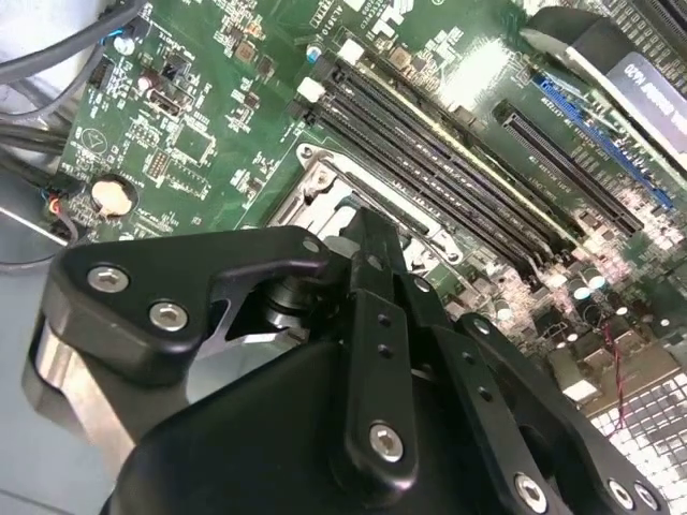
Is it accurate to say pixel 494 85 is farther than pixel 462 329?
Yes

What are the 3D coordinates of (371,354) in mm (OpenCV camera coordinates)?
(6, 19, 80)

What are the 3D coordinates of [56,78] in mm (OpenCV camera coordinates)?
(-139, -86, 204)

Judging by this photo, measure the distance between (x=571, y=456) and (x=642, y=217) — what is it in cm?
17.1

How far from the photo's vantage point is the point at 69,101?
20.9cm

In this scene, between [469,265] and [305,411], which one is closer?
[305,411]

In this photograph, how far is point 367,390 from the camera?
0.07 metres

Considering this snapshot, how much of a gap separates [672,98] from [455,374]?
0.317ft

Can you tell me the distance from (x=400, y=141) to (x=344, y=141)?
0.03 metres

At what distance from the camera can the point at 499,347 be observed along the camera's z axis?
0.11 meters

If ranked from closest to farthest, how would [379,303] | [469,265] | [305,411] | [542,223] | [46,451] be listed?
[305,411] < [379,303] < [46,451] < [542,223] < [469,265]

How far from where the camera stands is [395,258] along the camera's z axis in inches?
5.35

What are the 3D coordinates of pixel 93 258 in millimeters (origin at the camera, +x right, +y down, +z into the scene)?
(-43, 0, 74)

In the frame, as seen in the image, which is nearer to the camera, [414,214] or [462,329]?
[462,329]

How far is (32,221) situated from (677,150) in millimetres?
284

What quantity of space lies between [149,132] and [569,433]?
0.20 metres

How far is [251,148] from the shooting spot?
0.20m

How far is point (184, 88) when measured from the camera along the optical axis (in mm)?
188

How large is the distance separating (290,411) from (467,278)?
0.603 feet

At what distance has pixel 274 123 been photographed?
19.5 cm

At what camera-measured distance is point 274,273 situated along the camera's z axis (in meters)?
0.10

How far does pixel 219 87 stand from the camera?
0.614ft

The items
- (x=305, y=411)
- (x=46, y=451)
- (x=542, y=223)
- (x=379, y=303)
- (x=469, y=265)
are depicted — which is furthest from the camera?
(x=469, y=265)
